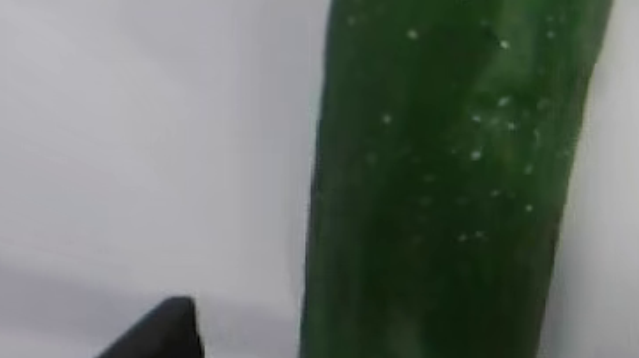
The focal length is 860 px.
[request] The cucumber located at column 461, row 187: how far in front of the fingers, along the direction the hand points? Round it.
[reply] 2 centimetres
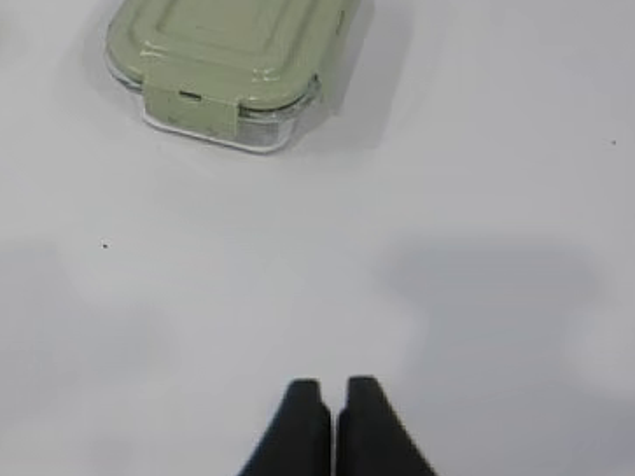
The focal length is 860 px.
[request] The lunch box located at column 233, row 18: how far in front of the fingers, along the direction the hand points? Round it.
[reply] 33 centimetres
